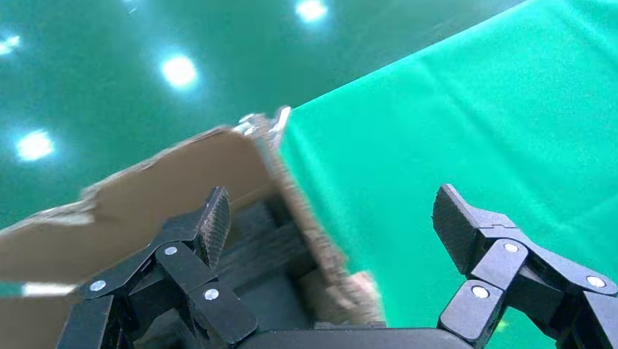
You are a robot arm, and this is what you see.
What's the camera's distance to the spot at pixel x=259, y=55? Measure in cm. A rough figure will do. Approx. 50 cm
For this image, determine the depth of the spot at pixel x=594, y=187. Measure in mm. Approx. 433 mm
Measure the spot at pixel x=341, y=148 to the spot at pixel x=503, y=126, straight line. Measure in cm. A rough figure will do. Approx. 24 cm
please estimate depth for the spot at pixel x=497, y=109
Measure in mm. Approx. 471 mm
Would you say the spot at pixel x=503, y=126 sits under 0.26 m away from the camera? No
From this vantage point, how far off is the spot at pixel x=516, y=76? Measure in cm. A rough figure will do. Approx. 48 cm
